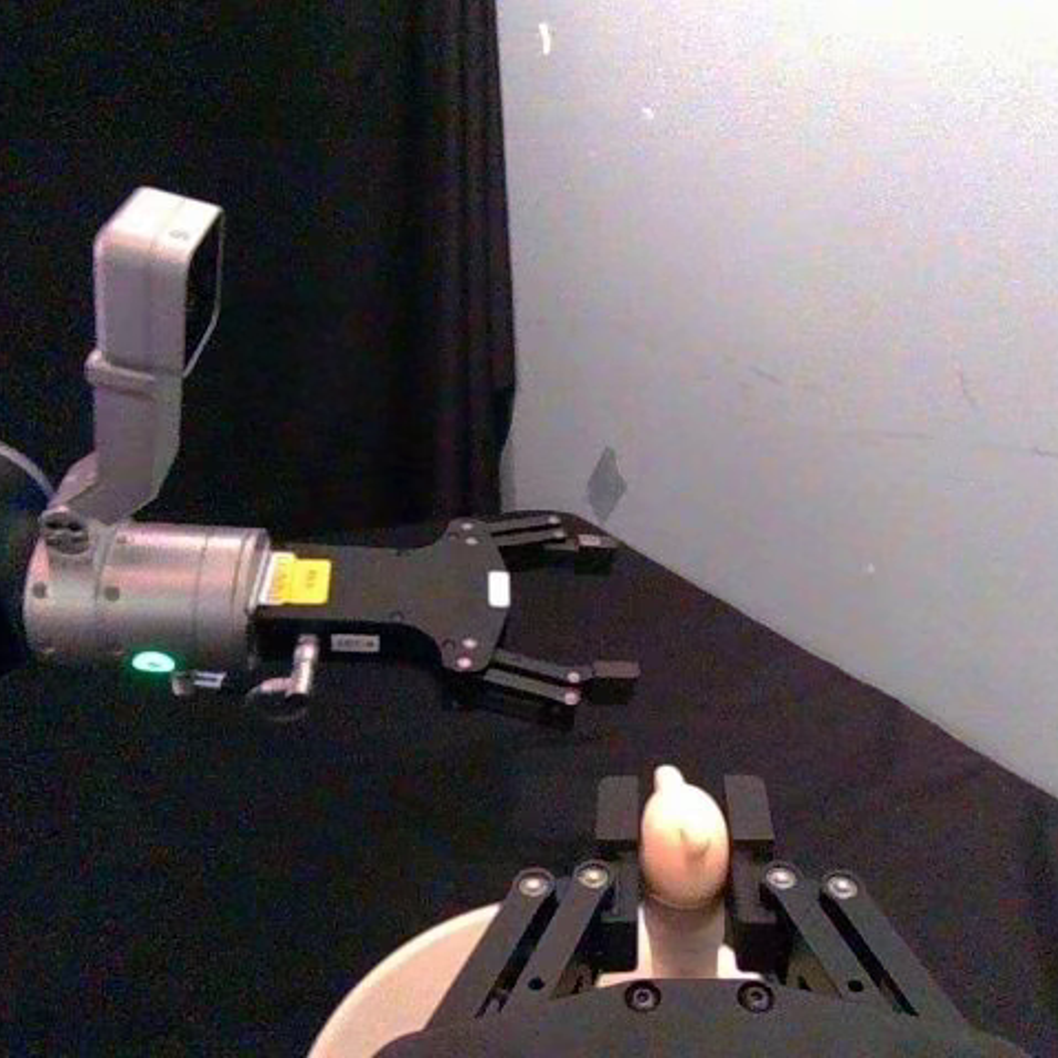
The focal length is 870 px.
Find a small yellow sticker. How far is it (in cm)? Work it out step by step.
Location: (299, 577)
Opposite edges: (272, 578), (330, 578)
Size in the image = 330 - 272 = 58 px
Real size: about 2.2 cm
Distance from the camera = focal length * real size / size in the image = 870 * 2.2 / 58 = 33.0 cm
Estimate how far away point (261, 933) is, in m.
0.349
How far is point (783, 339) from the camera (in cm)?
61.2
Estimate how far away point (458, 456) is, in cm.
97.8
